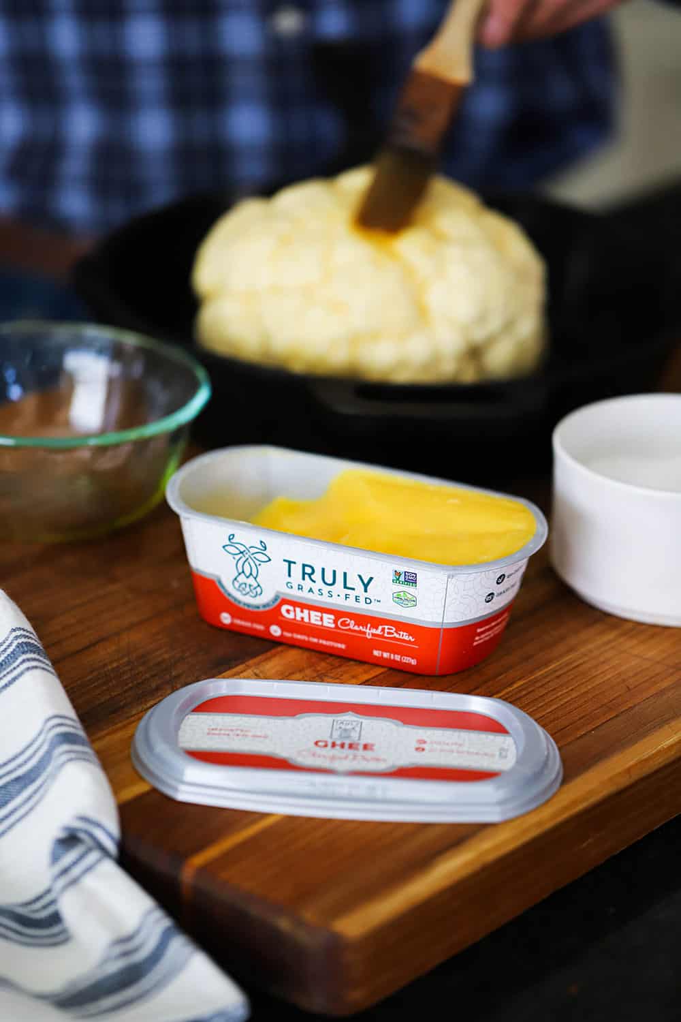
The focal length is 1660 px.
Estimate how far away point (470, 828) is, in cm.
55.0
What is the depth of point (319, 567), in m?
0.617
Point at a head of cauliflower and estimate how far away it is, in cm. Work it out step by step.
Position in the image: (372, 286)
Opposite edges: (192, 274), (544, 302)
Apparent size = sqrt((544 - 192)**2 + (302 - 274)**2) = 353 px
Real size ~ 16.5 cm
Distance = focal length * real size / apparent size = 1660 * 16.5 / 353 = 77.6 cm
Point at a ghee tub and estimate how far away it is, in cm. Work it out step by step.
Position in the image: (335, 571)
Opposite edges: (169, 504), (503, 629)
Apparent size = sqrt((503 - 169)**2 + (629 - 504)**2) = 357 px
Real size ~ 13.4 cm
Distance = focal length * real size / apparent size = 1660 * 13.4 / 357 = 62.3 cm
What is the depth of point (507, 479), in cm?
76.0
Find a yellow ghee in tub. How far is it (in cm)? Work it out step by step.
Position in the image: (405, 518)
Opposite edges: (263, 508), (534, 531)
Apparent size = sqrt((534 - 263)**2 + (531 - 508)**2) = 272 px
Real size ~ 10.4 cm
Distance = focal length * real size / apparent size = 1660 * 10.4 / 272 = 63.5 cm
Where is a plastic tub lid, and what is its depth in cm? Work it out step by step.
Position in the image: (346, 751)
Opposite edges: (135, 739), (560, 766)
Apparent size = sqrt((560 - 135)**2 + (766 - 739)**2) = 426 px
Real size ~ 14.7 cm
Distance = focal length * real size / apparent size = 1660 * 14.7 / 426 = 57.3 cm
